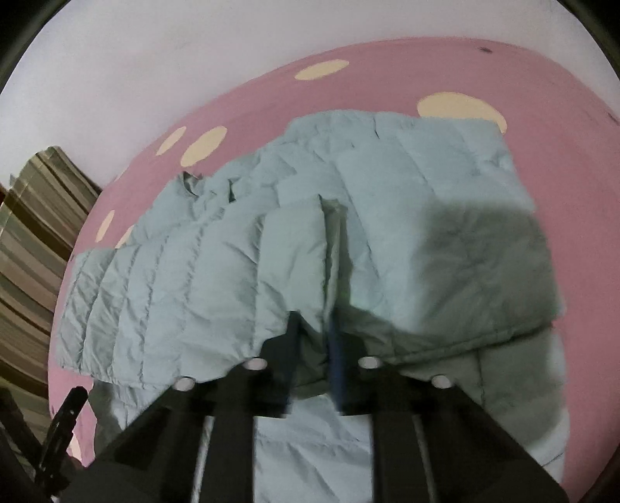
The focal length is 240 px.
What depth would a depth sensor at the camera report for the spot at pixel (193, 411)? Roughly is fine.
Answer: 56 millimetres.
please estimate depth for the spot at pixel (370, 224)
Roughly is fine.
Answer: 138 millimetres.
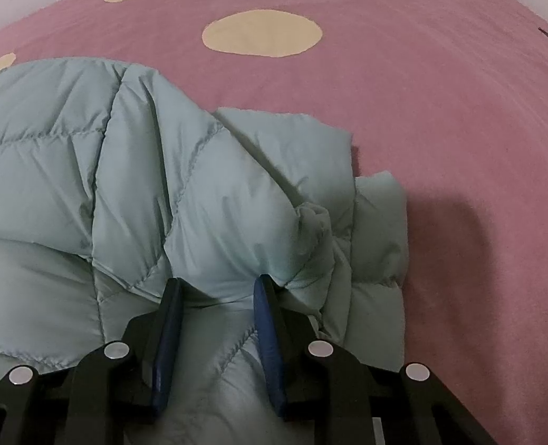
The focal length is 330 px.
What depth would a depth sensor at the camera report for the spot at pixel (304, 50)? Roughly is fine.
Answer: 241 millimetres.
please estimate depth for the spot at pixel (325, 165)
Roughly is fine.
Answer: 138 millimetres.
